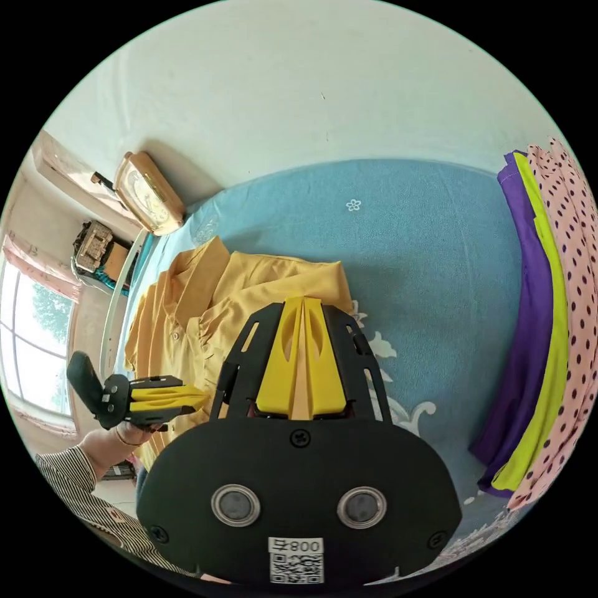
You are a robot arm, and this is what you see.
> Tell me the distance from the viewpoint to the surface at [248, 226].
0.307 metres.
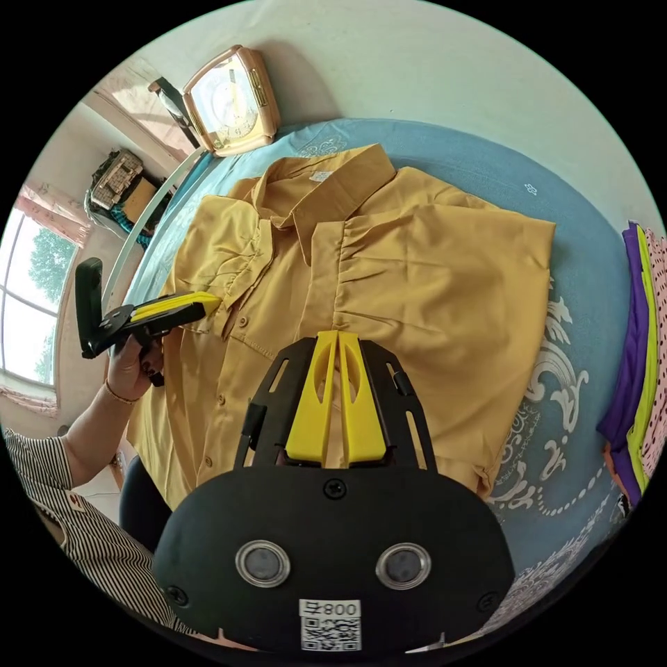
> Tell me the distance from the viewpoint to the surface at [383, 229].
0.173 metres.
